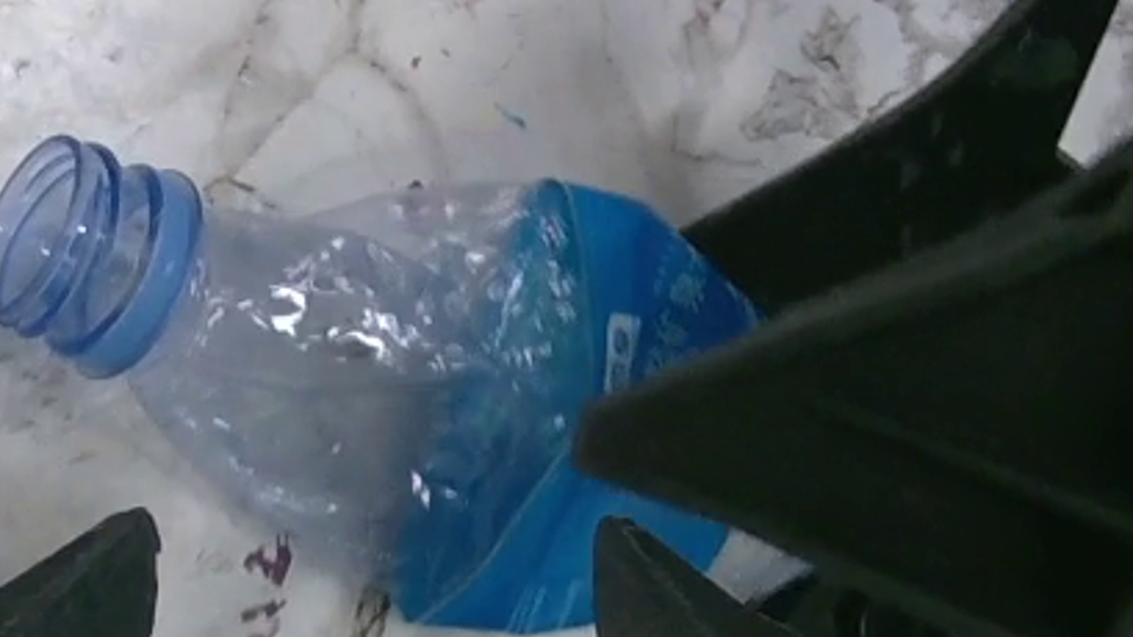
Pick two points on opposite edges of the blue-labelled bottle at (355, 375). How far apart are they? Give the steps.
True size ≈ 7.3 cm
Opposite edges: (339, 559), (372, 198)
Size in pixels = √((372 - 339)² + (559 - 198)²) = 363 px
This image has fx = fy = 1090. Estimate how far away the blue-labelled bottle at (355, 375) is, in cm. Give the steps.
Distance from the camera = focal length · true size / size in pixels = 1090 · 7.3 / 363 = 21.9 cm
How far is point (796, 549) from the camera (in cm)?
16.4
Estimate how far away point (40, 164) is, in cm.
15.7
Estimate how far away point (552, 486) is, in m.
0.207
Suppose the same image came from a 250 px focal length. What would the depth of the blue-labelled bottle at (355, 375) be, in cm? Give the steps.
Distance from the camera = focal length · true size / size in pixels = 250 · 7.3 / 363 = 5.0 cm
